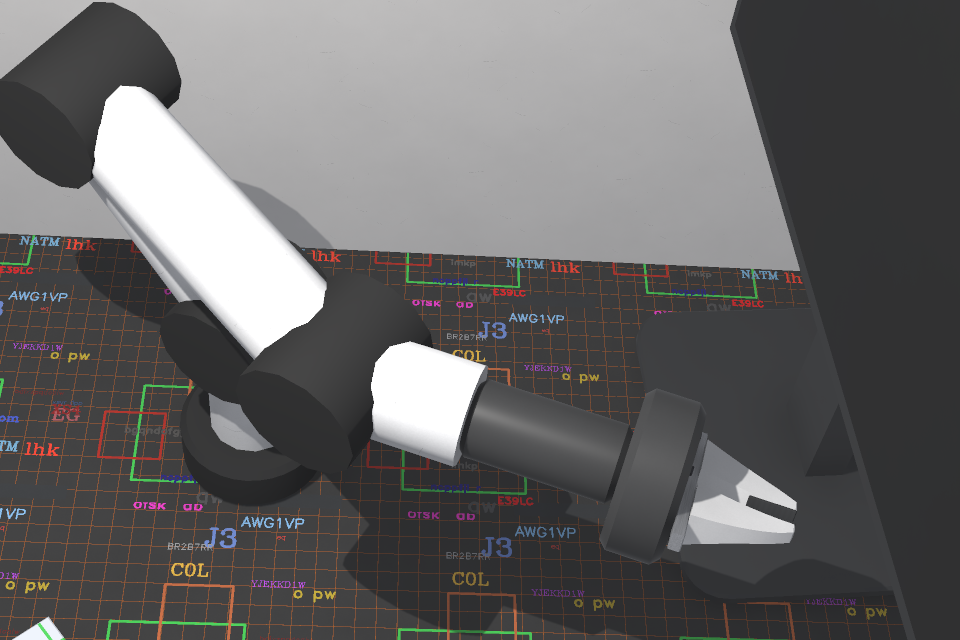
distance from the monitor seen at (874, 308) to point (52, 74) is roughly 44.9 centimeters
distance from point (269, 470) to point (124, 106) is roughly 25.5 centimeters
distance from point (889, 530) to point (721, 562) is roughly 14.4 centimeters
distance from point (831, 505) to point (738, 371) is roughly 11.3 centimeters
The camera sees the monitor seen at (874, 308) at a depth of 85.6 centimeters.
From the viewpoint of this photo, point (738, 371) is 105.5 centimeters away.
